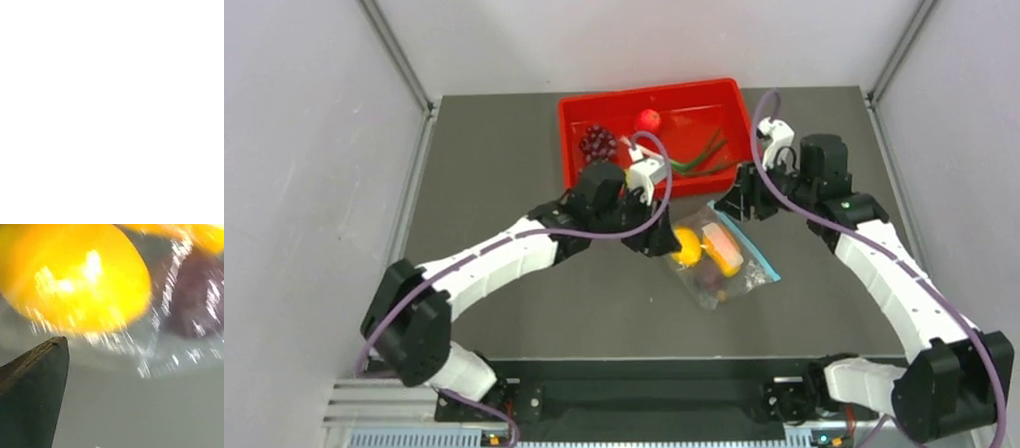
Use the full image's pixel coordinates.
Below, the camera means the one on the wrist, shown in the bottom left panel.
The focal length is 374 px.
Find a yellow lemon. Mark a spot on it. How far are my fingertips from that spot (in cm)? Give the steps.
Where the fingertips would meet: pixel (162, 346), depth ≈ 14.9 cm
Yellow lemon: pixel (68, 269), depth ≈ 17.7 cm
Forward = object depth - fingertip depth = 17.7 - 14.9 = 2.8 cm
Right of the fingertips ≈ -4.5 cm
Down from the fingertips ≈ -3.3 cm
Distance = √(forward² + right² + down²) = √(2.8² + (-4.5)² + (-3.3)²) = 6.2 cm
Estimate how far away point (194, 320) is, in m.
0.23
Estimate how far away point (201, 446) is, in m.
0.30
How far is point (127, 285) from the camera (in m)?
0.20
